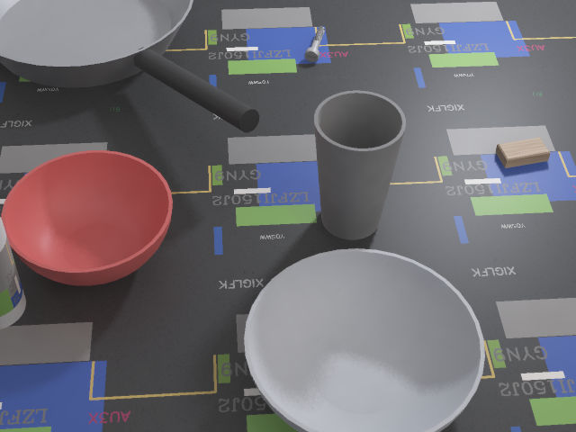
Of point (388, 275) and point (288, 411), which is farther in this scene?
point (388, 275)

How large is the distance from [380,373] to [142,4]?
21.00 inches

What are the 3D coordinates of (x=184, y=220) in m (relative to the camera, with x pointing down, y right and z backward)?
(0.004, -0.091, -0.821)

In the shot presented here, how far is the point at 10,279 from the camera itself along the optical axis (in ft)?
2.344

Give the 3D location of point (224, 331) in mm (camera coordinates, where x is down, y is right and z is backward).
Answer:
(91, -50, -740)

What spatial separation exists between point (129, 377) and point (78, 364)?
1.62 inches

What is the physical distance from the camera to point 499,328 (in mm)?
747

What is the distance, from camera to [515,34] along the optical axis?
101.7cm

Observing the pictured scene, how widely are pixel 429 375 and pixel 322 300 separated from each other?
0.102 m

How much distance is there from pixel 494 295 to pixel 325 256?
0.490ft

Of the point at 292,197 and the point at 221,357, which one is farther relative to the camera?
the point at 292,197

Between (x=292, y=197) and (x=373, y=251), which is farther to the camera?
(x=292, y=197)

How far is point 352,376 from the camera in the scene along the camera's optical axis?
70.9cm

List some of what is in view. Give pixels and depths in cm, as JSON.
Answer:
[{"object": "bowl", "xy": [88, 216], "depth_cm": 81.5}, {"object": "block", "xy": [522, 152], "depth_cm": 87.1}]

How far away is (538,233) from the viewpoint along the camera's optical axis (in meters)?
0.818

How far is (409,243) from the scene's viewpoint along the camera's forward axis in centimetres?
80.7

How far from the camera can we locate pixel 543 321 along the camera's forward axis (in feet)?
2.467

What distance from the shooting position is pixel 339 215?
2.580 ft
